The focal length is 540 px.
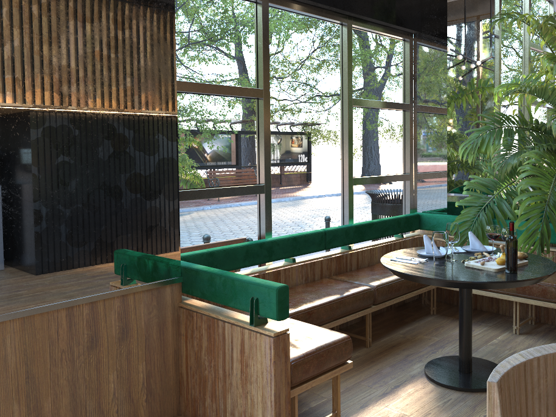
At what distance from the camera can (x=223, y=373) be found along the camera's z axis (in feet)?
9.36

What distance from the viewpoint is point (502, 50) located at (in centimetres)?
674

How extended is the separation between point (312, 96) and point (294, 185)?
75 cm

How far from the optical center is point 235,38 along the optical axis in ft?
12.4

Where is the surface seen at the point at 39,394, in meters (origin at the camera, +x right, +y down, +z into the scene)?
(-1.08, 0.85, 2.65)

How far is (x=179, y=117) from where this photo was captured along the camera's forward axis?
3536 millimetres

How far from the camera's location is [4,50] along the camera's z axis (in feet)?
7.94

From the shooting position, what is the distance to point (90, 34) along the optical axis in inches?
105

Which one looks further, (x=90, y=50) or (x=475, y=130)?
(x=475, y=130)

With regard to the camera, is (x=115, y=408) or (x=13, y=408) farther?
(x=115, y=408)

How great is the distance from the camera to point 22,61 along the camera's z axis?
8.11 ft

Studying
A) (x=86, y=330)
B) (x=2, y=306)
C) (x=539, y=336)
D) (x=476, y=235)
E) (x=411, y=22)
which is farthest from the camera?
(x=411, y=22)

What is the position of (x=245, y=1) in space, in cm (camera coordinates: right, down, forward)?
(-24, -149, 383)

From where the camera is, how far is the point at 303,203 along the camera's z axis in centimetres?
438

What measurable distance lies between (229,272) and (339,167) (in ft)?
6.72

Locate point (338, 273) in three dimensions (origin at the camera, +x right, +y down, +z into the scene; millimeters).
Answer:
(498, 528, 4425)

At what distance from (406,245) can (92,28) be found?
11.3 feet

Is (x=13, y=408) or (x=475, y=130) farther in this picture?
(x=475, y=130)

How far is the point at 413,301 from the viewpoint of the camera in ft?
17.1

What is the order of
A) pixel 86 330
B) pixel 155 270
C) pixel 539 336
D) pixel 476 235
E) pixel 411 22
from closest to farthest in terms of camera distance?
pixel 86 330, pixel 155 270, pixel 539 336, pixel 476 235, pixel 411 22

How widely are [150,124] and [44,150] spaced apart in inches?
21.6

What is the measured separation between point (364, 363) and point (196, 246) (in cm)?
141

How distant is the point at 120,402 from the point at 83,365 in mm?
311
